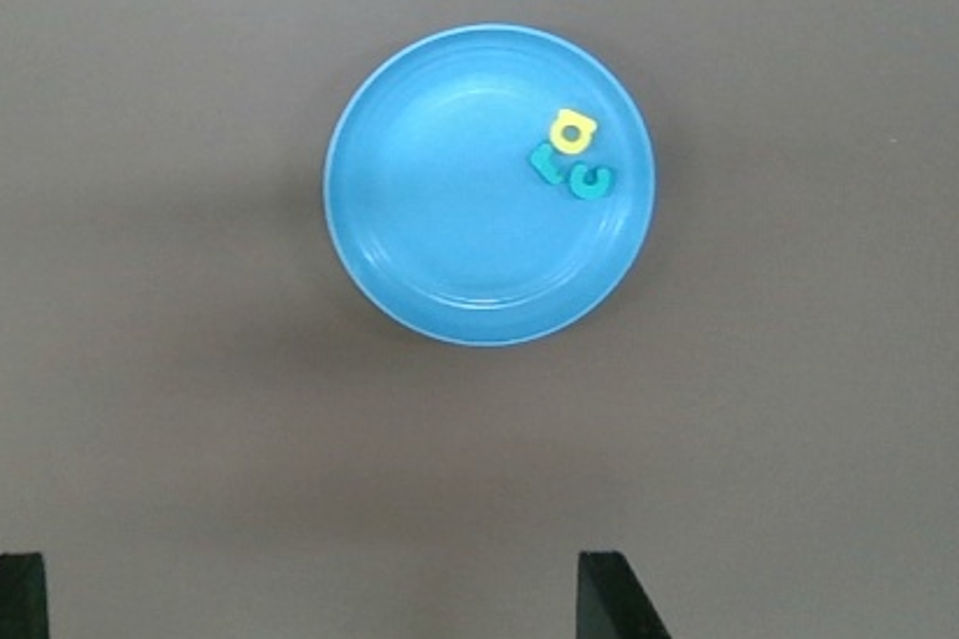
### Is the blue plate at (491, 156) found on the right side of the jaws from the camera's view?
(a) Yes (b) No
a

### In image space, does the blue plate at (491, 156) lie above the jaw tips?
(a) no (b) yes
b

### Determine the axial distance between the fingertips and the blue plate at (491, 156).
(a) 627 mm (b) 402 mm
b

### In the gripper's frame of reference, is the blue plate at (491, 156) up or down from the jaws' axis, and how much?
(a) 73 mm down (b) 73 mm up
b

